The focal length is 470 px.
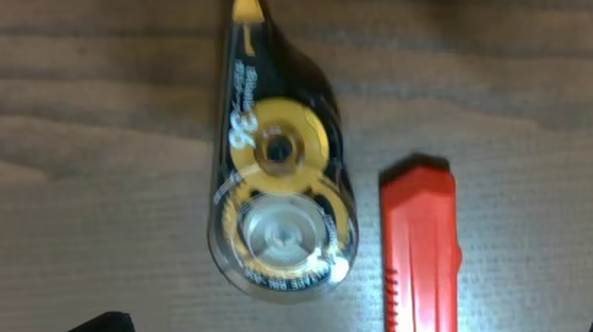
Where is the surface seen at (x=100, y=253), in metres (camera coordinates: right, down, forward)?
(-0.067, 0.031, 0.172)

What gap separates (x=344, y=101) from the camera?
0.147 meters

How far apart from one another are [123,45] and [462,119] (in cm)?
10.6

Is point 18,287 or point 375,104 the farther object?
point 18,287

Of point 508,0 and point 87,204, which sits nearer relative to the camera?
point 508,0

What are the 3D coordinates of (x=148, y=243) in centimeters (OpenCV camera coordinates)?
(-5.0, 2.7, 16.9)

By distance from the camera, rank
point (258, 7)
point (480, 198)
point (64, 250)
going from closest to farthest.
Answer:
1. point (258, 7)
2. point (480, 198)
3. point (64, 250)

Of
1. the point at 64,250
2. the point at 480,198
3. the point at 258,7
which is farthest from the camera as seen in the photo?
the point at 64,250

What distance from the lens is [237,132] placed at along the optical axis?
13.8 cm

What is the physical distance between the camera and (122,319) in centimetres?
9.6

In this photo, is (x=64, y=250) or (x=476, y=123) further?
(x=64, y=250)

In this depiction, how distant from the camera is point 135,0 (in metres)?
0.144

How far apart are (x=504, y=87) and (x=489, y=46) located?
14mm

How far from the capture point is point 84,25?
148mm

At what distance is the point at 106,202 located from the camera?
166 millimetres

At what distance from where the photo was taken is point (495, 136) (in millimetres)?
145

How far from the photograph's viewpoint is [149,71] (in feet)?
0.491

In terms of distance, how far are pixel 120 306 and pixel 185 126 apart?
74mm

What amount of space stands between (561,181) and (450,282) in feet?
0.167

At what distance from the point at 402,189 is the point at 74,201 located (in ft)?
0.358

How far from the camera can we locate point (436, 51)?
0.457 ft

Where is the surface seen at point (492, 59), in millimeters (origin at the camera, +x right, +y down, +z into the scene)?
(60, -33, 138)

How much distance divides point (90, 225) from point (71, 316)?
0.128ft
